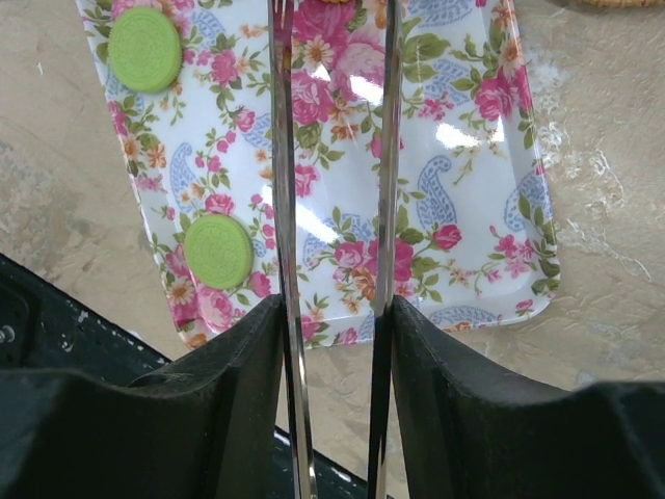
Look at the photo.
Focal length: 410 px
Tell me how much farther the gripper must advance to line up with the floral tray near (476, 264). I need it in m. Round it. 0.04 m
Must the end effector translate rightward to align with the green macaron near (143, 42)? Write 1 for yes and 0 for no. 0
What forward advance puts the fingertips level with the green macaron near (143, 42)? I need it in m. Round it. 0.15 m
